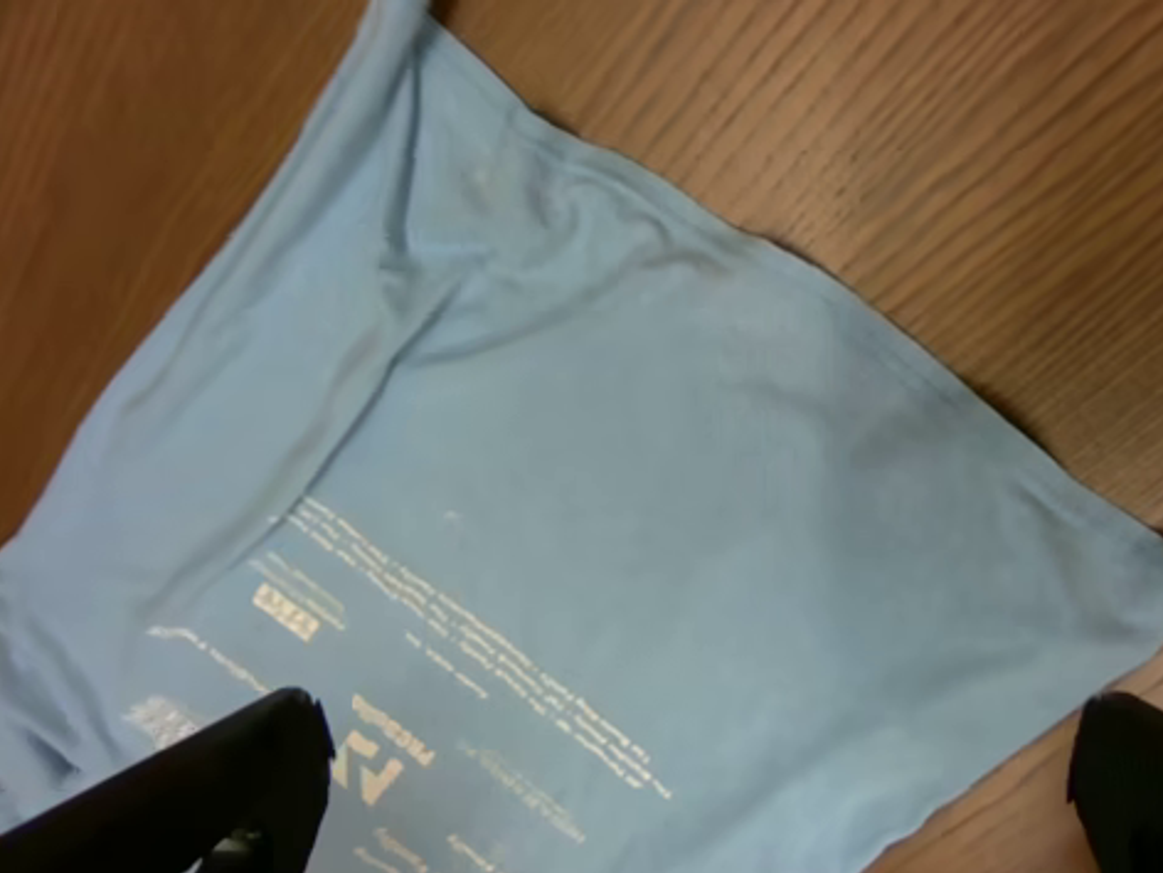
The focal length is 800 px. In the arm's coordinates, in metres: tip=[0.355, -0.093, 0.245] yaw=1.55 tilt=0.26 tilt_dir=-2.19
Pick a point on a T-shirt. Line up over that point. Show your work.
T-shirt: at (523, 477)
Spot straight below the gripper: (836, 358)
Gap right in the image ≈ -0.146 m
Gap up in the image ≈ -0.065 m
Image right, in the arm's axes = (cos(yaw), sin(yaw)) = (cos(1.55), sin(1.55)) = (0.021, 1.000)
Image up, in the arm's axes = (-sin(yaw), cos(yaw)) = (-1.000, 0.021)
Move = gap right · image right + gap up · image up = -0.146 · (0.021, 1.000) + (-0.065) · (-1.000, 0.021) = (0.062, -0.147) m
New position = tip + move = (0.355, -0.093) + (0.062, -0.147) = (0.417, -0.240) m
Length of the move = √(0.062² + (-0.147)²) = 0.160 m
Already lined up (within 0.02 m)? 0.160 ≥ 0.02, so no
